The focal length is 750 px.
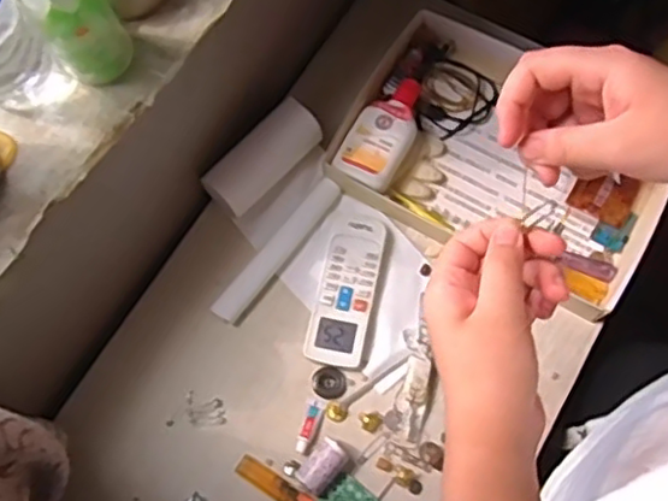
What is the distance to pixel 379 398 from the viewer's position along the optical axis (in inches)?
27.01

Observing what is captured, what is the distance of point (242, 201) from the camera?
2.422 ft

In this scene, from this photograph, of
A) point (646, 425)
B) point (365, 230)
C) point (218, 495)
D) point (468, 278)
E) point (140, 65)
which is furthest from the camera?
point (365, 230)

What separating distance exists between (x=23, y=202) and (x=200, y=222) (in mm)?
215

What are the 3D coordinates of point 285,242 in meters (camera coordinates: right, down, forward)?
(-0.048, -0.008, 0.738)

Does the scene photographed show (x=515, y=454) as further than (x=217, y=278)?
No

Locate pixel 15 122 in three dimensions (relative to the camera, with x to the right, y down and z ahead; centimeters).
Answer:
(-24.9, -10.0, 58.2)

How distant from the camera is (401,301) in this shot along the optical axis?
28.19 inches

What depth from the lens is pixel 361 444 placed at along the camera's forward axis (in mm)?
674

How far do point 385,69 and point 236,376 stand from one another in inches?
13.63

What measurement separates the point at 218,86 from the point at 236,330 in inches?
9.08

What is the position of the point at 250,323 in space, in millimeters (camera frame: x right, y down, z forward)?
(-80, 70, 716)

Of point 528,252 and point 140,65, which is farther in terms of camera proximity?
point 140,65

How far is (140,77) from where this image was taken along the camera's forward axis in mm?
594

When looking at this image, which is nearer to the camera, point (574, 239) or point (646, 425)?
point (646, 425)

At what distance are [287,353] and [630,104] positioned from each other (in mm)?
431

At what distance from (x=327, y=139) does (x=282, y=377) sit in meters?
0.25

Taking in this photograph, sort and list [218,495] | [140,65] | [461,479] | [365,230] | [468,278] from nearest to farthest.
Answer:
[461,479] < [468,278] < [140,65] < [218,495] < [365,230]

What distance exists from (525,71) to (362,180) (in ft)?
1.16

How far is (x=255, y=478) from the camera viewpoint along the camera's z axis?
2.168ft

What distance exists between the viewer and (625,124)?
13.87 inches

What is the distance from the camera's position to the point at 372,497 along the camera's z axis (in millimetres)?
656

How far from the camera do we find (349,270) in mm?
710
